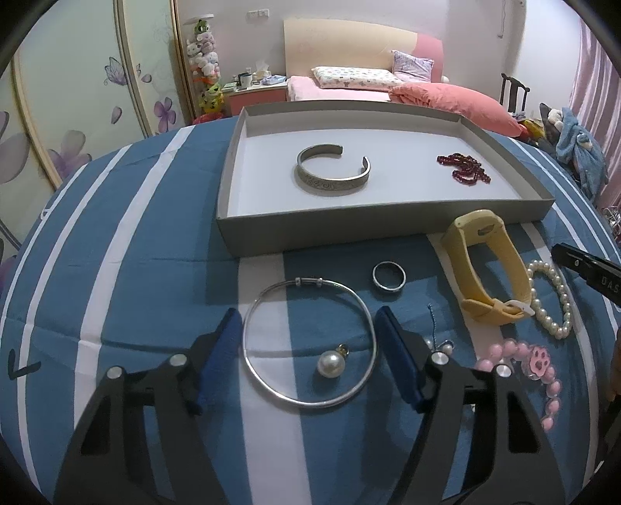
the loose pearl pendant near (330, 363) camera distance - 10 centimetres
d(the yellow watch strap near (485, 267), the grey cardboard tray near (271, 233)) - 15 centimetres
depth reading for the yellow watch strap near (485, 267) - 14 centimetres
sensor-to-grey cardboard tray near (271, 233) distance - 13 centimetres
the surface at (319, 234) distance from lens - 14 centimetres
